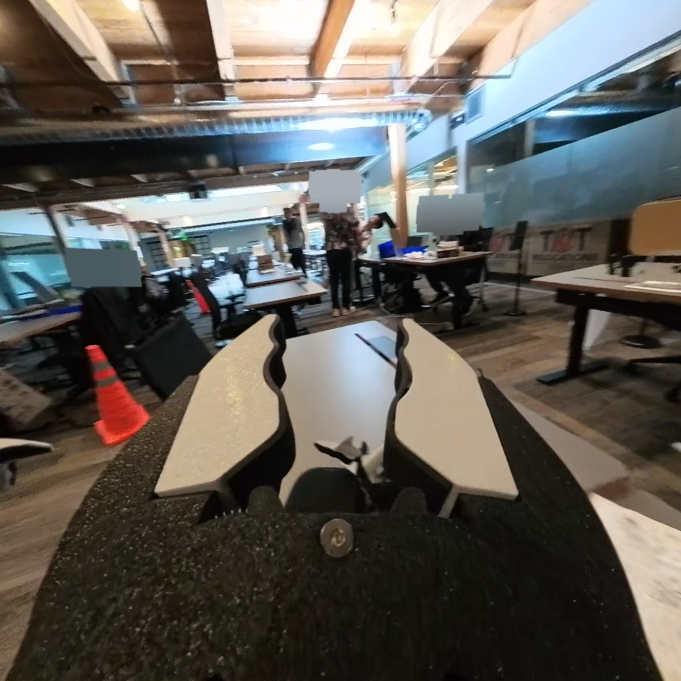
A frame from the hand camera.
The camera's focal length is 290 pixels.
**Question:** What depth does the camera see the spot at (225, 363) at? Answer in metres.
**Answer:** about 0.10 meters

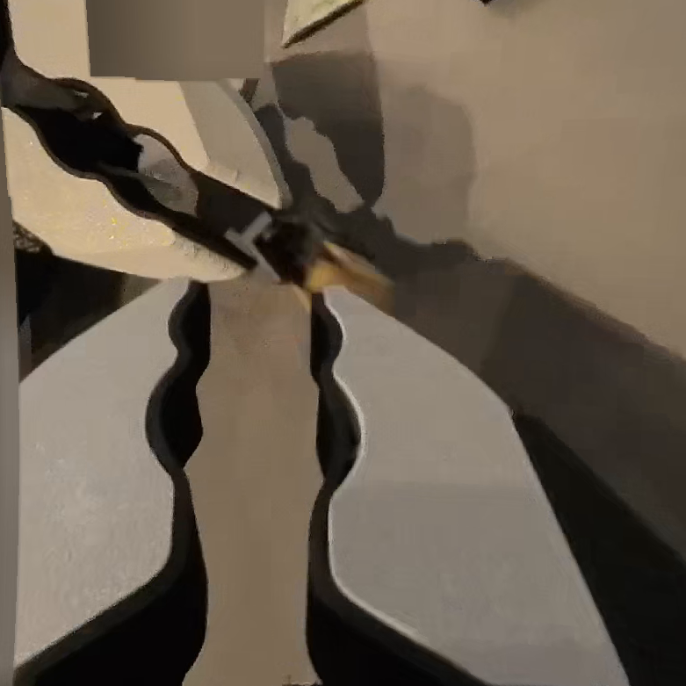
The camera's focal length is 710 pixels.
**Question:** What depth does the camera see the spot at (449, 308) at? Answer in metres.
**Answer:** about 0.17 meters

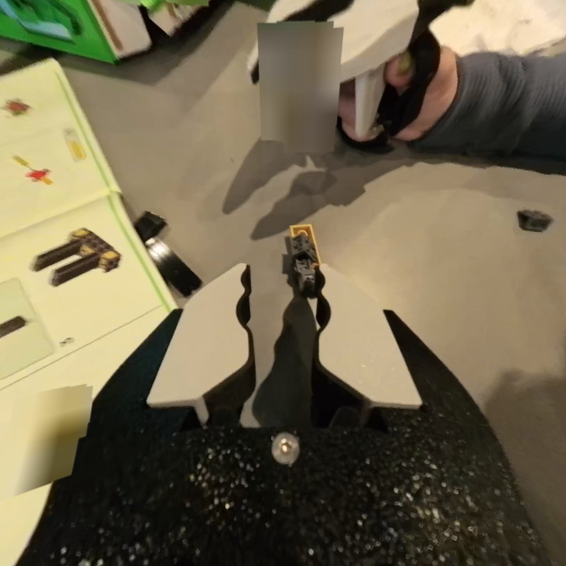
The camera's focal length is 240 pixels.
**Question:** What depth does the camera see the spot at (371, 554) at? Answer in metres.
**Answer:** about 0.04 meters

